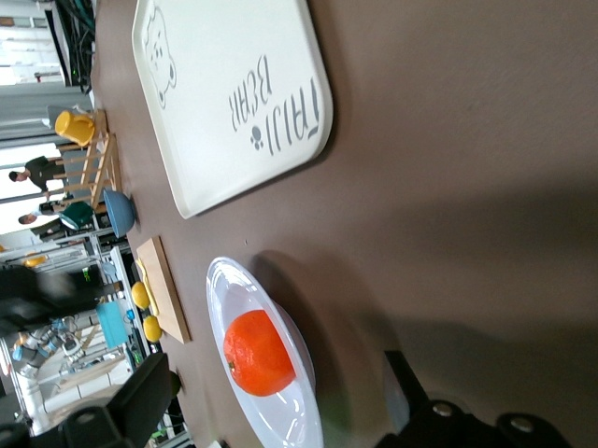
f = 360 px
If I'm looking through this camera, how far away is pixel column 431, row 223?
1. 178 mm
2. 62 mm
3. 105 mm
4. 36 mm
1
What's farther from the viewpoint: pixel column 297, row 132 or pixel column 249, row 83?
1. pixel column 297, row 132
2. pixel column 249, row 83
2
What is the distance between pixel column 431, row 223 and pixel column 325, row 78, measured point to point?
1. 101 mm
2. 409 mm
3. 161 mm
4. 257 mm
1
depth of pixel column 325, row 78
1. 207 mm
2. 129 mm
1
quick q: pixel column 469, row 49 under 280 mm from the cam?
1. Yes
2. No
1
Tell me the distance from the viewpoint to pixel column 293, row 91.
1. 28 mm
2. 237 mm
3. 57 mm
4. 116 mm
2
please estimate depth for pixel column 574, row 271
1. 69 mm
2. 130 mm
2
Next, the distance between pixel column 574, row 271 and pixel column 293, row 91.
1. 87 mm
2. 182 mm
2
